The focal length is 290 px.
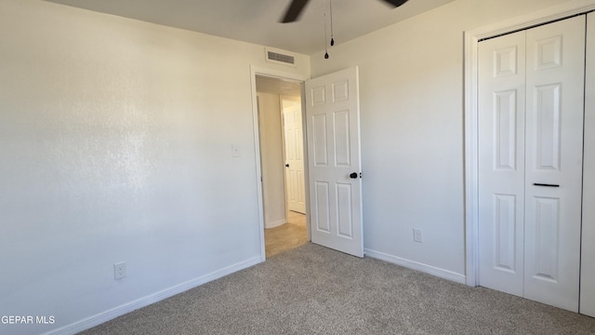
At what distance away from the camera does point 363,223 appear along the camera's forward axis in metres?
3.13

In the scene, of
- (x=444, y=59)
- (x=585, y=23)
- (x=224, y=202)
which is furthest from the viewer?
(x=224, y=202)

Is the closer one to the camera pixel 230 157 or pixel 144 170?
pixel 144 170

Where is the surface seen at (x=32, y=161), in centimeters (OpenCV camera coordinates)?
(-176, -4, 191)

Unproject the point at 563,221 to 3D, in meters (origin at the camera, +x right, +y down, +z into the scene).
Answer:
(1.83, 0.37, 1.98)

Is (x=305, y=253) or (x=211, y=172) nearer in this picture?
(x=211, y=172)

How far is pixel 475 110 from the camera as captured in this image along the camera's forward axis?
2.28 meters

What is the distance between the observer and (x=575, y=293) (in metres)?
1.97

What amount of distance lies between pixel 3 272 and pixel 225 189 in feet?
5.26

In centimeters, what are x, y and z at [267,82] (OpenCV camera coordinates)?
(-40, -112, 380)

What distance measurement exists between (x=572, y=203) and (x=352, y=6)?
2.10m

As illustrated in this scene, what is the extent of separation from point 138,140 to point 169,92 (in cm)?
49

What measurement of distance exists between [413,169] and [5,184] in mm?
3058

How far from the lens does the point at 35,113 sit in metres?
1.92

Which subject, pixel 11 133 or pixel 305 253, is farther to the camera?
pixel 305 253

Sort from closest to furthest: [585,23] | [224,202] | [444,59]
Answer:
[585,23]
[444,59]
[224,202]

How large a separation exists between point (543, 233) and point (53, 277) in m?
3.46

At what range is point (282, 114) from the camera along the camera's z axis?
4.66m

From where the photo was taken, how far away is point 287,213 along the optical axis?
481 centimetres

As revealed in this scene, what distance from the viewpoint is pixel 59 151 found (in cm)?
200

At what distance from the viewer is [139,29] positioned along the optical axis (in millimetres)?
2330

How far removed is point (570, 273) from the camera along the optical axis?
1.98 metres

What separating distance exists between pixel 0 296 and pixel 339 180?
2804mm
